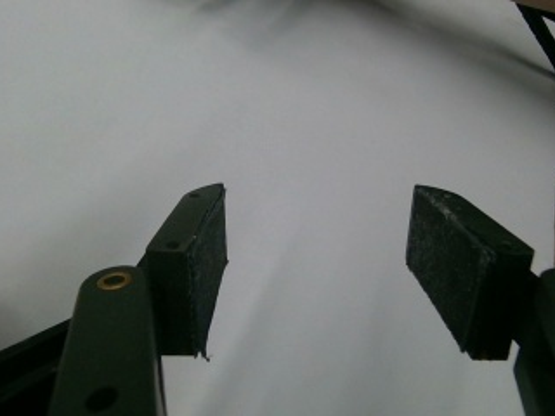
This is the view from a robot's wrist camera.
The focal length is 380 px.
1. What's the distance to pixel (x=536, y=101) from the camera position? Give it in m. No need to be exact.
Estimated at 0.33 m.
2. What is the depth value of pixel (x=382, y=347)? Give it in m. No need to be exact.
Approximately 0.19 m.
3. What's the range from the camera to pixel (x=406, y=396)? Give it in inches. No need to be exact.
I'd say 7 in.
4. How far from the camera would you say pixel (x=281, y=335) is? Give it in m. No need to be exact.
Pixel (x=281, y=335) sits about 0.19 m away.
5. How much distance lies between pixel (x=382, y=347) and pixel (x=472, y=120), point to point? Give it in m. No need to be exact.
0.20 m or so.
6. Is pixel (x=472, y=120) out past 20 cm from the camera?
Yes
